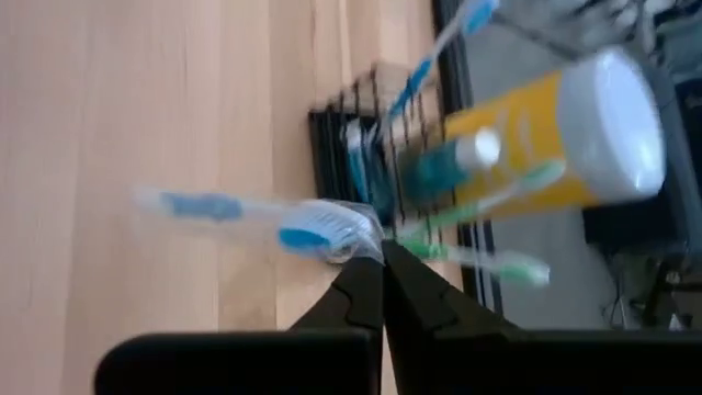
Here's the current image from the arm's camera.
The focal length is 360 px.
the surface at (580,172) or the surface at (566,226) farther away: surface at (566,226)
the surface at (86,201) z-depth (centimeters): 23.7
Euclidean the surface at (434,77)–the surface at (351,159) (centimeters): 21.0
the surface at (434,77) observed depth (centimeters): 46.8
